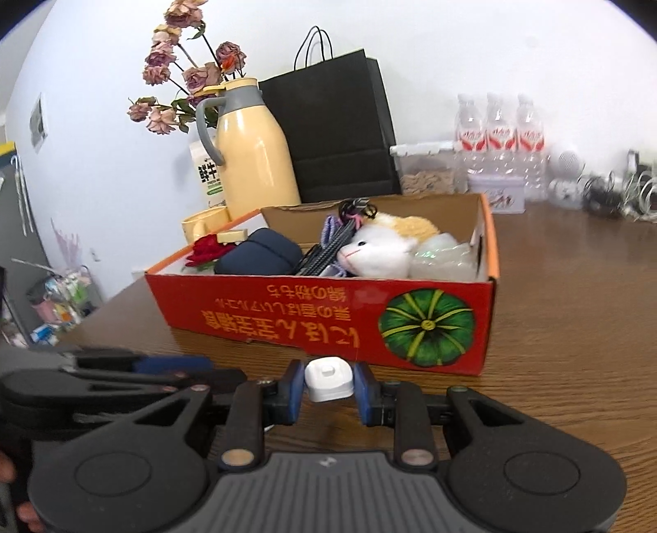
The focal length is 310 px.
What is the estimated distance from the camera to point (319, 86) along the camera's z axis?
493 mm

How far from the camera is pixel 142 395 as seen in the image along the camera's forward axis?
0.338 feet

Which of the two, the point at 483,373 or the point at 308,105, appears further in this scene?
the point at 308,105

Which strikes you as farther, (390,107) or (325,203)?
(390,107)

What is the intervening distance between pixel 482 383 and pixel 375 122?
484mm

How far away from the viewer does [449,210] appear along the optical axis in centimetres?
34.1

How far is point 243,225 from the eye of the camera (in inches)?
16.67

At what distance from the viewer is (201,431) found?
0.07 metres

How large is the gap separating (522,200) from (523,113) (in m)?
0.20

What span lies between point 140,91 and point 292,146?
2.371ft

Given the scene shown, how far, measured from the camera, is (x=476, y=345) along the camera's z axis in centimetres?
16.5

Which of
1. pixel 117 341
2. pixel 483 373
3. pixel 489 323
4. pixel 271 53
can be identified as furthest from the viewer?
pixel 271 53

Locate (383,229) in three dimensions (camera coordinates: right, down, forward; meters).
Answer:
(0.048, -0.060, 0.267)

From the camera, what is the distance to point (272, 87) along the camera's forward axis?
530mm

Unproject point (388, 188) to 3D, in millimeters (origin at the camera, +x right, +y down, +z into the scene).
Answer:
(111, -202, 544)

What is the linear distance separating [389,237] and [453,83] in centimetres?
49.1

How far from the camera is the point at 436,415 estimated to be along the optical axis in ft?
0.28

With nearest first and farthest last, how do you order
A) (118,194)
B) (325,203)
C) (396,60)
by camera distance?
1. (325,203)
2. (396,60)
3. (118,194)

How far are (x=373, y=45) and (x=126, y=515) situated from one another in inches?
29.34

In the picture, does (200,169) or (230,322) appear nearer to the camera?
(230,322)

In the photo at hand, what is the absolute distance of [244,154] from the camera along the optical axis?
467mm

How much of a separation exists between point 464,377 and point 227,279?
0.18 m

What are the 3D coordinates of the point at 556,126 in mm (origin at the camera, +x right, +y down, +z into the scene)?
(471, -353, 428)
